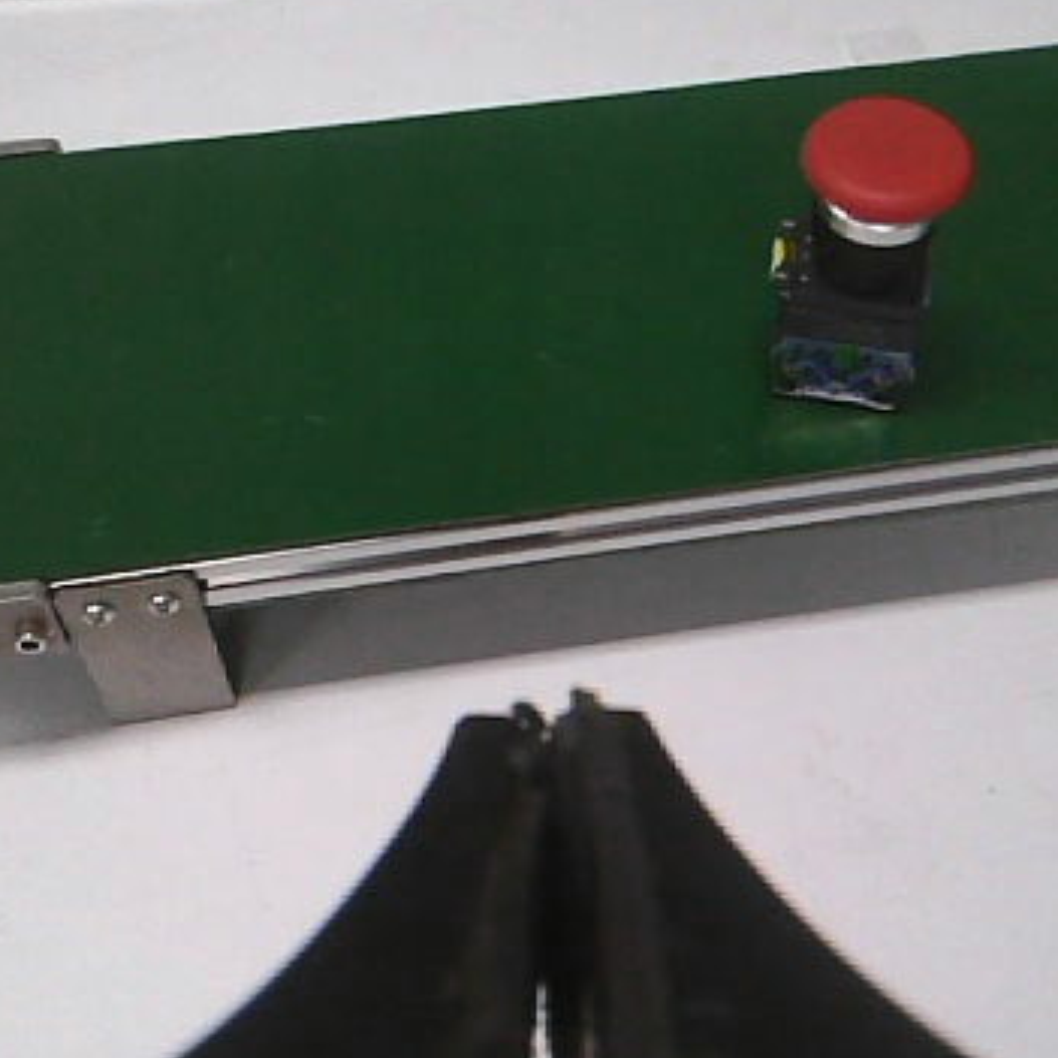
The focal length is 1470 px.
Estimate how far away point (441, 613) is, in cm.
42.6
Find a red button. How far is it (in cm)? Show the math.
Position in the image: (884, 158)
Opposite edges: (803, 159), (972, 159)
Span in pixels = 972 - 803 = 169 px
Physical span: about 3.8 cm
Distance = focal length * physical span / span in pixels = 1470 * 3.8 / 169 = 33.1 cm
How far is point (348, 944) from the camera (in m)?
0.082
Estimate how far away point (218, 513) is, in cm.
36.2
